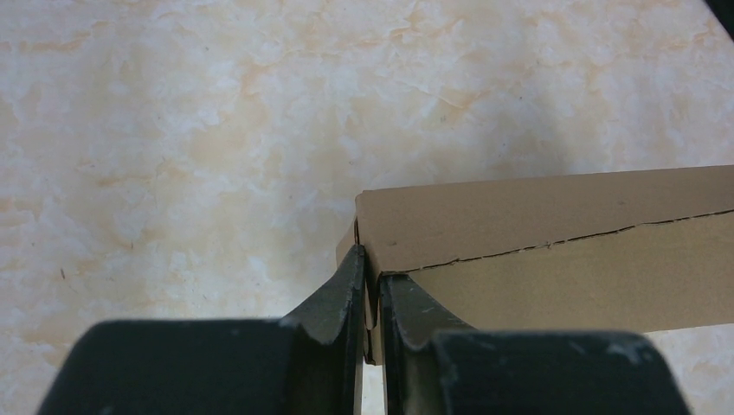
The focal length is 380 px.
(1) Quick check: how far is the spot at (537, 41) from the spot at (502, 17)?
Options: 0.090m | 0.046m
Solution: 0.046m
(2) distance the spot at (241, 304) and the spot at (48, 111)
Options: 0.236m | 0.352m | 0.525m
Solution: 0.236m
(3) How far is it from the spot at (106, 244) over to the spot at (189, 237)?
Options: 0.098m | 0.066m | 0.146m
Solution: 0.066m
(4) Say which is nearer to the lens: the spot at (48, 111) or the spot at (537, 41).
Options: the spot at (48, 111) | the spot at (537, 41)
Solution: the spot at (48, 111)
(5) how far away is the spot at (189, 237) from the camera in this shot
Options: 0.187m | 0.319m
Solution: 0.319m
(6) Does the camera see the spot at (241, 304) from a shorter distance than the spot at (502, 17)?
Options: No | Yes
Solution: Yes
